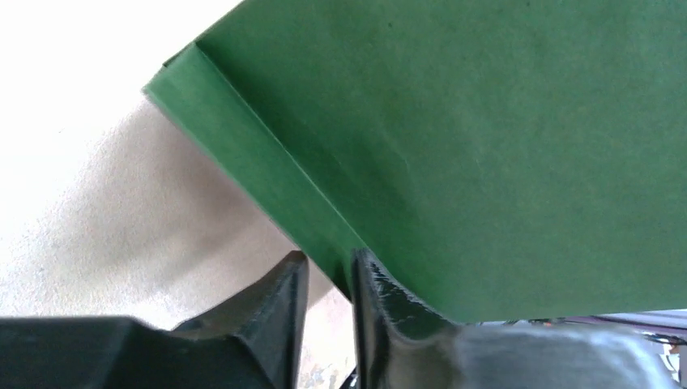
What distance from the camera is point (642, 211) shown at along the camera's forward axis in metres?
0.115

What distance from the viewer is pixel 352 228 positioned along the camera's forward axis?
0.516 ft

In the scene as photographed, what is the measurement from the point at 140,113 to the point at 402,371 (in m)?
0.187

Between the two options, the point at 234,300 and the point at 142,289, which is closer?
the point at 234,300

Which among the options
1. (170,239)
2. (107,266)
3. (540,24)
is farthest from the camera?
(170,239)

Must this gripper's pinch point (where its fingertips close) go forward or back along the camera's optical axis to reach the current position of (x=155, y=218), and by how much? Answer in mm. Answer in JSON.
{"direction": "forward", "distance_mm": 33}

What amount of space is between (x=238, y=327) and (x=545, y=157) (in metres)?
0.103

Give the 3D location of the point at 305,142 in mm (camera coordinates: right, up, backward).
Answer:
(-17, 22, -138)

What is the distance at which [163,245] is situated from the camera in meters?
0.183

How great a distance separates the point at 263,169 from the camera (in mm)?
134

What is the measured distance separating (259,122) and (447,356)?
12.7cm

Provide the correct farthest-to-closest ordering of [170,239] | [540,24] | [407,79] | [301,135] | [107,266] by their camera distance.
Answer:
[170,239] > [107,266] > [301,135] > [407,79] > [540,24]

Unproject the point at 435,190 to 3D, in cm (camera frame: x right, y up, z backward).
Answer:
(3.3, 0.3, -13.1)

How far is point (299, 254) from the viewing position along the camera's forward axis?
13.4 centimetres

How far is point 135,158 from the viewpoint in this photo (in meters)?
0.175

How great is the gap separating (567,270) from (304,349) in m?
0.187

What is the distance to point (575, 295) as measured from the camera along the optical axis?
5.70 inches

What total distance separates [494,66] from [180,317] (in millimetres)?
189

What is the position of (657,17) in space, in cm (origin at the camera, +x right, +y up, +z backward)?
(7.6, 4.5, -8.5)

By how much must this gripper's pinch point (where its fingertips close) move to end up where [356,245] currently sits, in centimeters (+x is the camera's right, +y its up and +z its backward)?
(1.1, 0.4, -0.7)

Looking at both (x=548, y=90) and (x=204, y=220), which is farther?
(x=204, y=220)

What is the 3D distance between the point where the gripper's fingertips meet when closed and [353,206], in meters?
0.024

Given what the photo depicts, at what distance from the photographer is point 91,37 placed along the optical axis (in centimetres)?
16.5

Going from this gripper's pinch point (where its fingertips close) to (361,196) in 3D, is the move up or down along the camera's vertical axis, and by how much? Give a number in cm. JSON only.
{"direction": "up", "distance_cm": 2.5}

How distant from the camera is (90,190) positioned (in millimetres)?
159

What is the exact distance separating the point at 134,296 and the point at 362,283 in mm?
128

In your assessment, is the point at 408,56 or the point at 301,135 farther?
the point at 301,135
